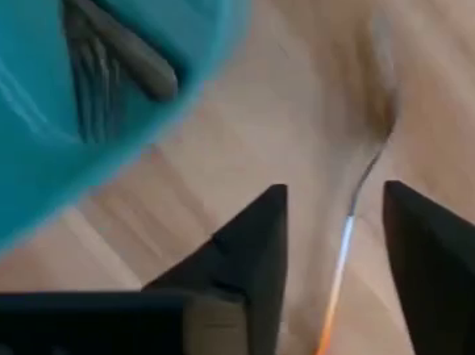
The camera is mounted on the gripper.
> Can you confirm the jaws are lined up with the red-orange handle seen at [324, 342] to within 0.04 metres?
nope
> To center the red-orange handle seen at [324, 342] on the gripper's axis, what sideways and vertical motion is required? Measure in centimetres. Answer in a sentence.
Aligning the claw with the red-orange handle seen at [324, 342] in the tool frame takes 0.2 centimetres to the right and 10.8 centimetres down.
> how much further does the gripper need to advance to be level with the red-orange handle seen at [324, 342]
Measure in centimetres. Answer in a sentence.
The remaining forward travel before the fingers are even with the red-orange handle seen at [324, 342] is 5.5 centimetres.
